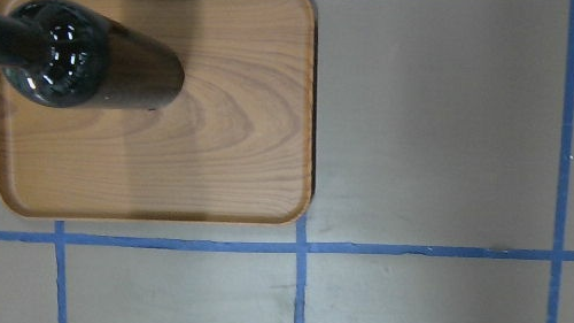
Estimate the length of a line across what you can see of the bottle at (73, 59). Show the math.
Physical span ≈ 6.7 cm
Endpoints: (73, 106), (75, 4)
Span in pixels = √((75 − 73)² + (106 − 4)²) = 102 px
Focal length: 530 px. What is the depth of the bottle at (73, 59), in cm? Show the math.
Distance = focal length × physical span / span in pixels = 530 × 6.7 / 102 = 34.8 cm
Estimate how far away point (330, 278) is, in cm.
51.7
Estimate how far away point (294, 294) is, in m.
0.521
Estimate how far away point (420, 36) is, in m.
0.484
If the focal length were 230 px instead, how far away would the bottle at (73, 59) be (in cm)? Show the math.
Distance = focal length × physical span / span in pixels = 230 × 6.7 / 102 = 15.1 cm
